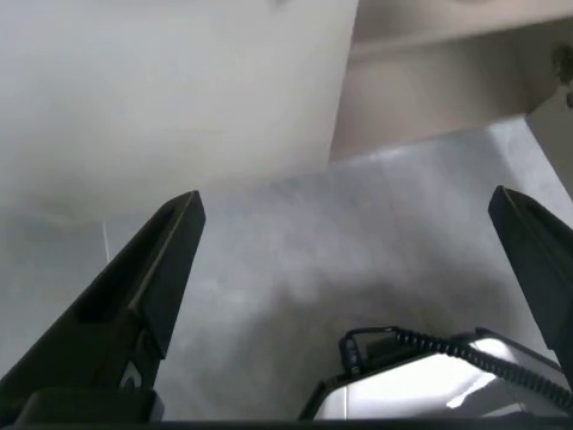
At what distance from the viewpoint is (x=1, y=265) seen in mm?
499

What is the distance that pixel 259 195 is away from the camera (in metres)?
0.79

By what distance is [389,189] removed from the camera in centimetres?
78.9

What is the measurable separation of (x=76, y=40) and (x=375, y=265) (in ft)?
2.02

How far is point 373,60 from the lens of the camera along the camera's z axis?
0.70 metres

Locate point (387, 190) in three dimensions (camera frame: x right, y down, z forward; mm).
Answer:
(208, -50, 788)

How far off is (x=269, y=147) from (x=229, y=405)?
0.48m

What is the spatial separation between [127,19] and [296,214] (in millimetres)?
540

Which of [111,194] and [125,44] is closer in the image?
[125,44]

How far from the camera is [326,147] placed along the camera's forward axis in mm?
612

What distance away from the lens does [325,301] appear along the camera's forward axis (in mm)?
748

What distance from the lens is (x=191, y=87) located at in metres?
0.37

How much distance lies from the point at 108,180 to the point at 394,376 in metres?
0.45

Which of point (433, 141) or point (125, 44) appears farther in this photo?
point (433, 141)

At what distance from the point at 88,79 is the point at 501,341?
0.54 metres

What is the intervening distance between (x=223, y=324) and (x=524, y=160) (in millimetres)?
710

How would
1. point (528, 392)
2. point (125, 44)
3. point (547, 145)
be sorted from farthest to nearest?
point (547, 145) > point (528, 392) > point (125, 44)

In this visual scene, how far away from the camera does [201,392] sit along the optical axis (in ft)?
2.38

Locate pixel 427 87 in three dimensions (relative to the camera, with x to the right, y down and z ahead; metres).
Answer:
(0.263, -0.236, 0.706)

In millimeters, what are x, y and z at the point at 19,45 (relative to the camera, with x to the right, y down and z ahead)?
(-177, -113, 275)

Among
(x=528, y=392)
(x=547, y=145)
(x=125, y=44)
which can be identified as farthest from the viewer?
(x=547, y=145)

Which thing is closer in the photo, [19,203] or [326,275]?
[19,203]

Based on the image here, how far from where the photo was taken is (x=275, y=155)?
0.60 meters
